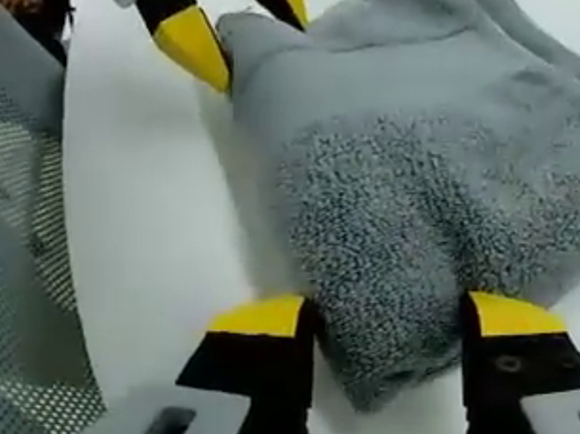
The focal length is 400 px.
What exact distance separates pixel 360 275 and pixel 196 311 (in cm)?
7.5

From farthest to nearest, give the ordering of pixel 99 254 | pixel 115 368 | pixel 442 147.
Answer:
1. pixel 99 254
2. pixel 115 368
3. pixel 442 147

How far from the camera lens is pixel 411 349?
4.24 inches

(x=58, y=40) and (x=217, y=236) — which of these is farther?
(x=58, y=40)

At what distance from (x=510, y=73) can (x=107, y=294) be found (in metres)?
0.202

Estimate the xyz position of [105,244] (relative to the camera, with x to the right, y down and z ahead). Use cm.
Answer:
(-8.7, 1.7, 17.7)

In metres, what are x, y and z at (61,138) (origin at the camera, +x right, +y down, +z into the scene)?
(-0.157, -0.041, 0.238)

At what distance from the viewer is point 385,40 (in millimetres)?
175

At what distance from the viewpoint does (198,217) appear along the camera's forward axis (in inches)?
7.05

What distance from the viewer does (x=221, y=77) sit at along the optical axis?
0.588 feet

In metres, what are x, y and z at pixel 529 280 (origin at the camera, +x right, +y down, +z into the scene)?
(0.072, 0.024, 0.109)

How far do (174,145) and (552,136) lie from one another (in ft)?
0.578

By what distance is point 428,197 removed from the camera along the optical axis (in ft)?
0.391

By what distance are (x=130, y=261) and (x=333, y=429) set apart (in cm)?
10.7

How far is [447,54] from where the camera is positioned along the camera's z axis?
0.163m

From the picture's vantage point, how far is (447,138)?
0.414 feet

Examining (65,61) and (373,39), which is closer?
(373,39)

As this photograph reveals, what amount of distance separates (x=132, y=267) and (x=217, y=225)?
44mm

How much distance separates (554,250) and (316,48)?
0.429 ft

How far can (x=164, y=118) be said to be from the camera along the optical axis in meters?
0.213

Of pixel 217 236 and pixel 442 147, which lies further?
pixel 217 236

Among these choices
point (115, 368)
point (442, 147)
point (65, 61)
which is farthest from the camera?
point (65, 61)

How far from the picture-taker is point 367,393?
0.114 meters
